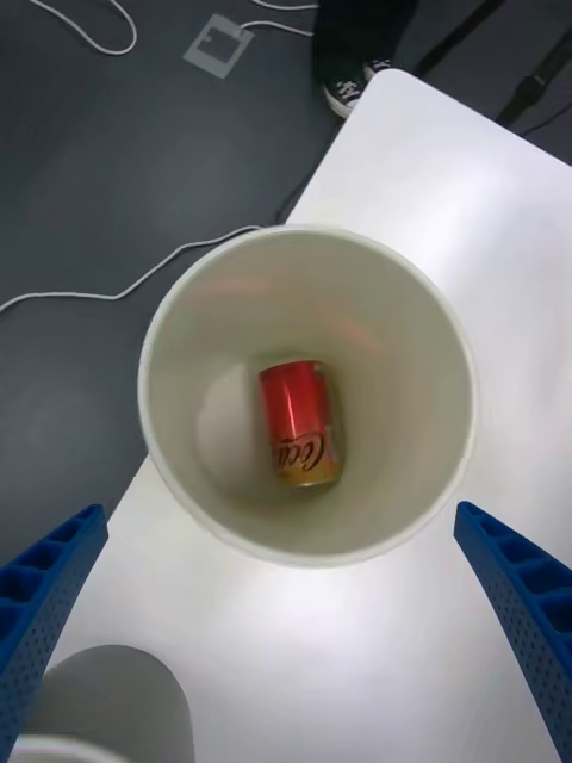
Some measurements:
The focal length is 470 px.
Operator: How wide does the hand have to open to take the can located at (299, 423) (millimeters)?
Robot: around 59 mm
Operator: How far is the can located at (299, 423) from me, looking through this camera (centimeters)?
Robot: around 42.9 cm
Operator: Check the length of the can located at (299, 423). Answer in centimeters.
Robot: around 11.5 cm
